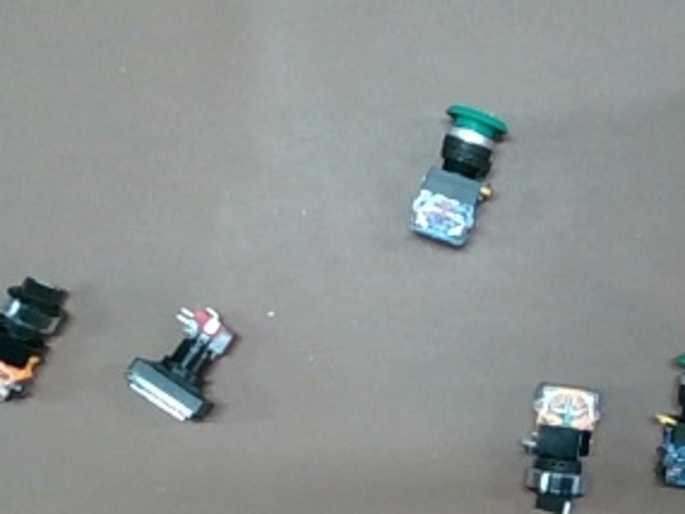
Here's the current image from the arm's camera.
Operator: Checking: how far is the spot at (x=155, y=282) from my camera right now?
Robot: Close to 596mm.
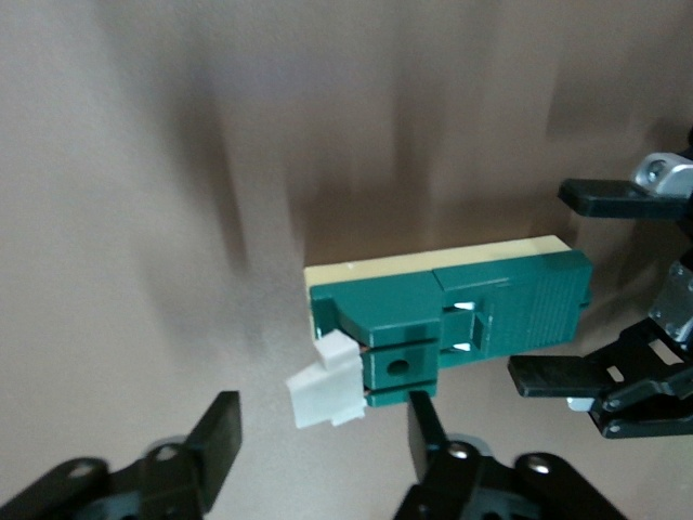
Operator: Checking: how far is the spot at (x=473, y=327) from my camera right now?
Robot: Close to 176mm.
